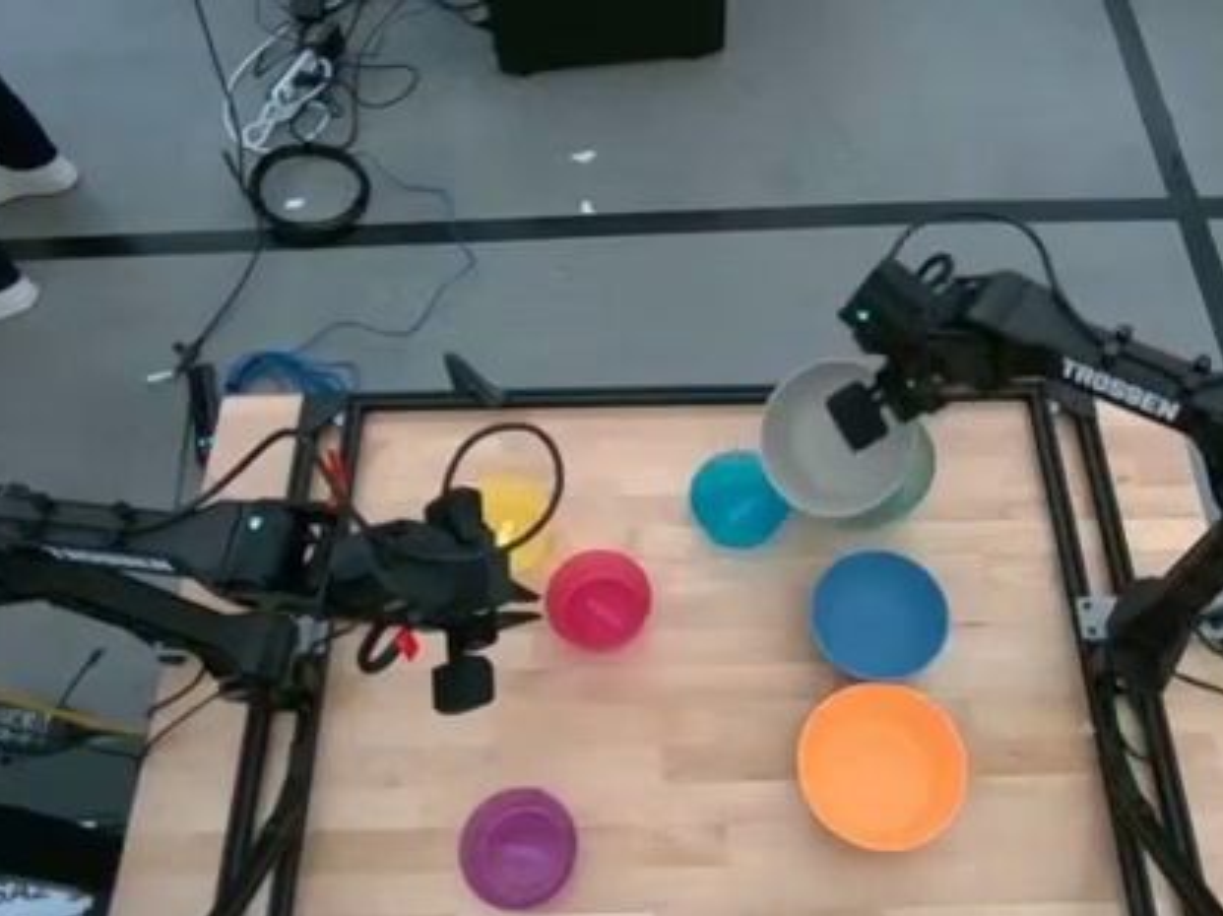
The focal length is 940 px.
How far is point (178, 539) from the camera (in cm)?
66.8
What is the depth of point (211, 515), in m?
0.672
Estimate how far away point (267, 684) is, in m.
0.907
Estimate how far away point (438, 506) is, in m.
0.814
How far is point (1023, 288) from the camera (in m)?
0.743
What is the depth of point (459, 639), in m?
0.780
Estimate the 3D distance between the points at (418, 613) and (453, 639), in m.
0.050
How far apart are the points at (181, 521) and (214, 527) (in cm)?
2.8
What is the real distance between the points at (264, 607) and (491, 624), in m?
0.180
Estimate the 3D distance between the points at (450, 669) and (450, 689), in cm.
1.7
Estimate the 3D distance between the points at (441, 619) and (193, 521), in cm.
19.1
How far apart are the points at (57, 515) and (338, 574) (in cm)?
20.5
